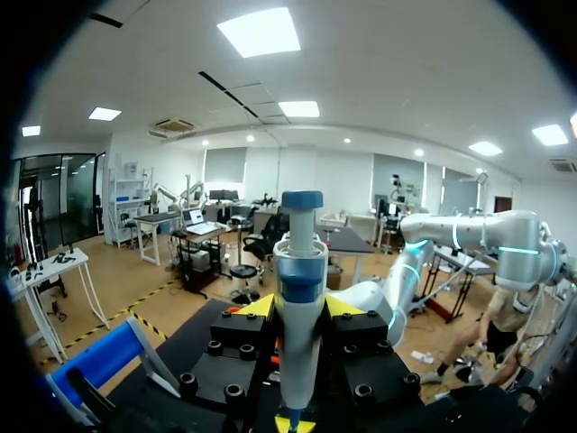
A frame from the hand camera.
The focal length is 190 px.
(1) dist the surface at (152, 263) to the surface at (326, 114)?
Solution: 3.89 metres
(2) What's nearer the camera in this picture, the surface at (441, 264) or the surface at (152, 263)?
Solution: The surface at (152, 263)
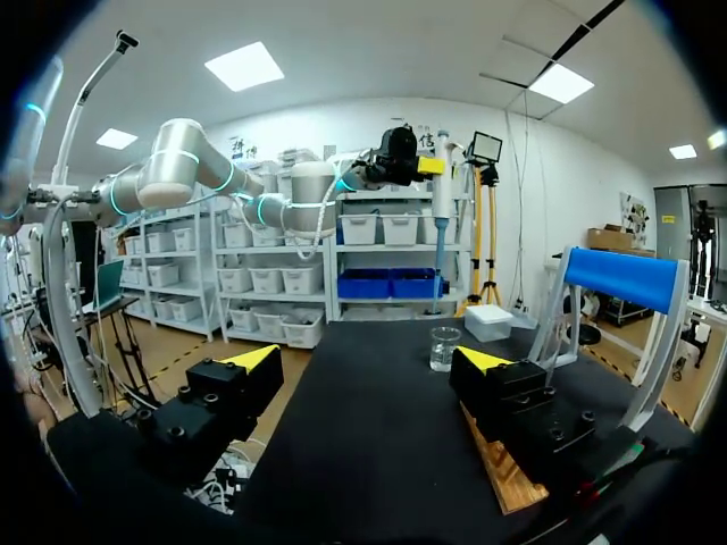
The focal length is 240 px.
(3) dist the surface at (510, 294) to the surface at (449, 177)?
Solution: 2.60 metres
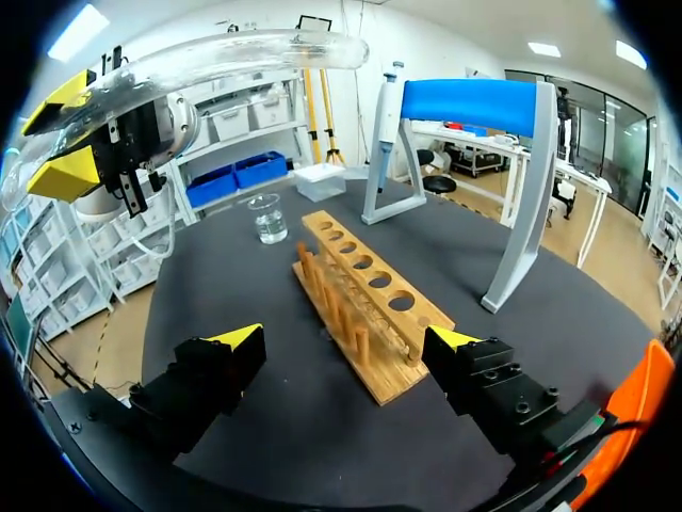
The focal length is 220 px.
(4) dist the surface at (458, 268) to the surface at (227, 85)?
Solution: 1.89 metres
